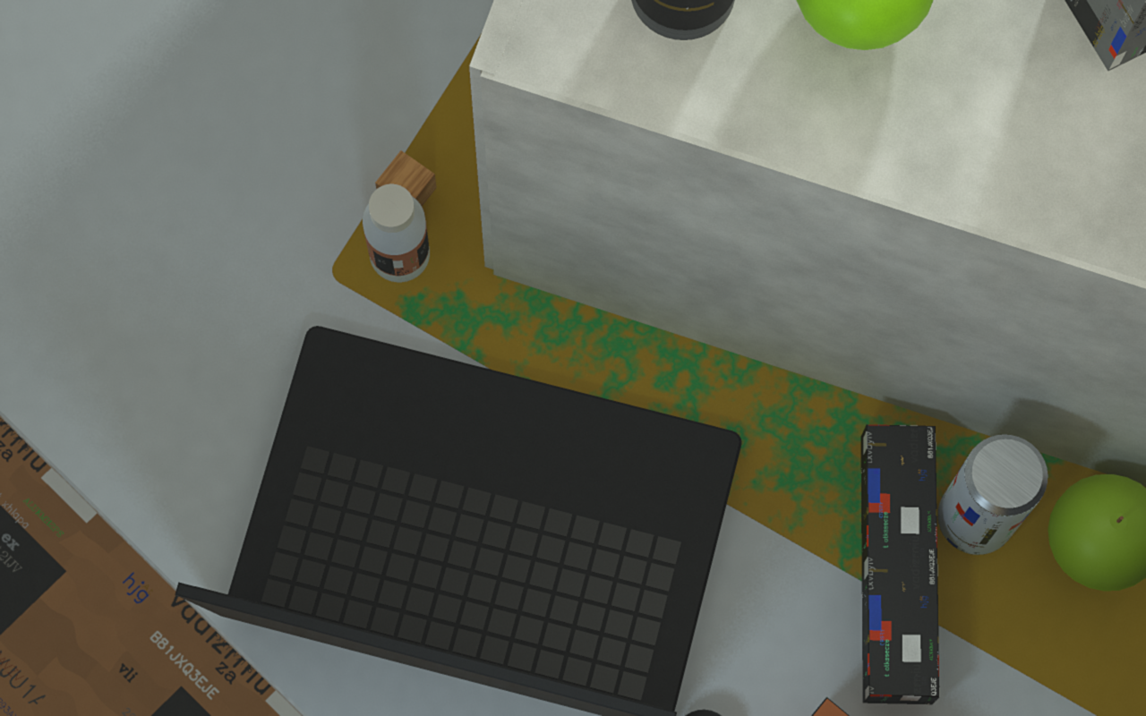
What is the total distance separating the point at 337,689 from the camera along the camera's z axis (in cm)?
181.8

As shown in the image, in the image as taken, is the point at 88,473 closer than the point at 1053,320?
No

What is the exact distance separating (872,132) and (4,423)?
1.232 metres

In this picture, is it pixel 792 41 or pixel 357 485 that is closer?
pixel 792 41

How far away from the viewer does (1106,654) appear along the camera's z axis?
5.997 ft

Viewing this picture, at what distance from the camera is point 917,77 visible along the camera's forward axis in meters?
1.535

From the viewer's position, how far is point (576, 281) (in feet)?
6.058

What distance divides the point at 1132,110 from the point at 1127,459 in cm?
35.6

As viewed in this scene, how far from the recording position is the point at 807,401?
1.874m

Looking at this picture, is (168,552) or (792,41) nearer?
(792,41)

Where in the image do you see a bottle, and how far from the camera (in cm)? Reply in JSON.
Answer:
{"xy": [396, 234], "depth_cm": 181.1}

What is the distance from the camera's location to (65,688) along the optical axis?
8.062ft

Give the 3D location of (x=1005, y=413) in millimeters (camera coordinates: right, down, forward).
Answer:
(289, 37, 1808)

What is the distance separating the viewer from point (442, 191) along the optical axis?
191.3 cm

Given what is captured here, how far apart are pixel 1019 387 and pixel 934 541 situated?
0.132 meters

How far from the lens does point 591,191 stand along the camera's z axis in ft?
5.437

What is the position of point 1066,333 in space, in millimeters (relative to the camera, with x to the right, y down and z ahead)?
(294, -15, 1616)

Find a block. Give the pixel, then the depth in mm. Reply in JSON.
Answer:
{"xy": [409, 177], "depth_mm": 1884}

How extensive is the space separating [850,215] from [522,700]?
0.454 m
